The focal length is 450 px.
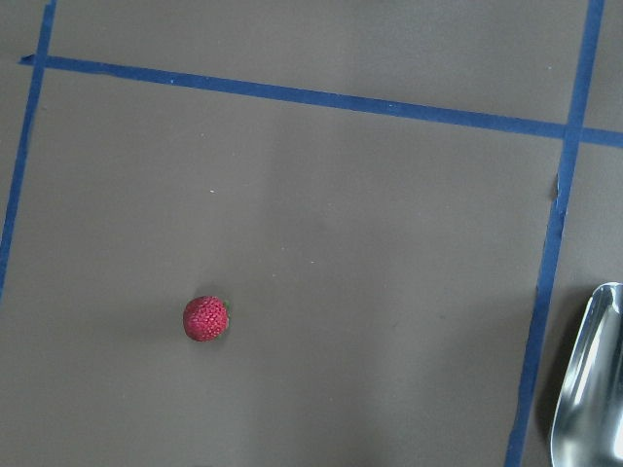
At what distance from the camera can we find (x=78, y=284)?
34.4 cm

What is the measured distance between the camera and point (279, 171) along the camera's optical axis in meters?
0.326

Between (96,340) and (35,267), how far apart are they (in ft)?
0.249

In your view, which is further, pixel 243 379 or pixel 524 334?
pixel 243 379

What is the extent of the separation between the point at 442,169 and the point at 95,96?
0.266 m

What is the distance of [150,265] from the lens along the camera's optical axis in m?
0.337

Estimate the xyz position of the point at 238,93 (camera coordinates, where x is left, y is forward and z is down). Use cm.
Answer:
(5.5, 33.1, -10.2)

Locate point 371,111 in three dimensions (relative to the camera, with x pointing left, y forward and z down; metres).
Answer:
(-0.041, 0.318, -0.085)

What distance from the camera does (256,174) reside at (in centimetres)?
32.8

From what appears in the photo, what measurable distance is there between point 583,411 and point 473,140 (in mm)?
188

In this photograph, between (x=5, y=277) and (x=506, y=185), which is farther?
(x=5, y=277)

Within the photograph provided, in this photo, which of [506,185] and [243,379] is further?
[243,379]

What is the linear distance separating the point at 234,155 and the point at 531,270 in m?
0.222

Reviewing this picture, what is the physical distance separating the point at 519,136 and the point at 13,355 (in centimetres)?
41.0

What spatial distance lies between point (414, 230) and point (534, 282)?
0.087 metres

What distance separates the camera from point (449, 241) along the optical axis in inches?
12.17

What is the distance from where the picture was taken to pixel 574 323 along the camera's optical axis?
0.297 m

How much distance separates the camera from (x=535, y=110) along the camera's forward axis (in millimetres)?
303

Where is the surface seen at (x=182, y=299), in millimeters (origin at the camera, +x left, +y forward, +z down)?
(96, 333, 50)

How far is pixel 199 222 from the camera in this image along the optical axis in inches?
13.11

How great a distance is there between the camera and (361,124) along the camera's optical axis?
12.55 inches
